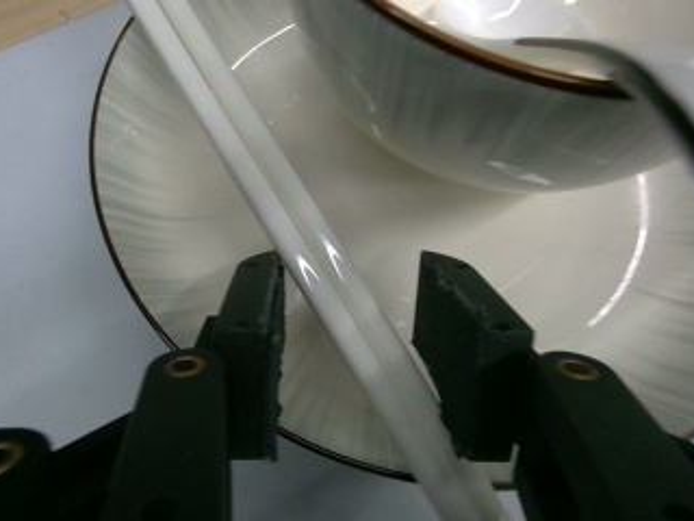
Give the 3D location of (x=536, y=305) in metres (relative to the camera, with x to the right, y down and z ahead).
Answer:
(0.051, 0.012, 0.131)

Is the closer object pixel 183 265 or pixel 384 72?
pixel 384 72

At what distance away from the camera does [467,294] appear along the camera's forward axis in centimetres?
8.0

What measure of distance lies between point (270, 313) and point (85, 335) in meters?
0.078

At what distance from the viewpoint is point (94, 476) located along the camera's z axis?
0.196ft

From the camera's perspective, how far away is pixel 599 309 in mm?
129

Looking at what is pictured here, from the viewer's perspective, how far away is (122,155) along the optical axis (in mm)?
117

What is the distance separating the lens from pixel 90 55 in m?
0.161

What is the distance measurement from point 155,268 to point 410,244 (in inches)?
2.74

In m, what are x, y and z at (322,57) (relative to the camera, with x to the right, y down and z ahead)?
(-0.005, -0.043, 0.099)

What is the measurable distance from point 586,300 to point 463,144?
0.066 meters

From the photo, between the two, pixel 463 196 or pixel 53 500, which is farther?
pixel 463 196

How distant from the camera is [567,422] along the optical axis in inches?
2.31

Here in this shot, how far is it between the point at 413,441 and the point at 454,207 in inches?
3.06

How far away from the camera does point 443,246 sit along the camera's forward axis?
0.449 feet

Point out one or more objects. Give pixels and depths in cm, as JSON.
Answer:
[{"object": "chopsticks", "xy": [306, 250], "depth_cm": 9.3}]

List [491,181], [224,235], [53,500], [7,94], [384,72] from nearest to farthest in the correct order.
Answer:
[53,500] → [384,72] → [491,181] → [224,235] → [7,94]

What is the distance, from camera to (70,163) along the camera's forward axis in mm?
144
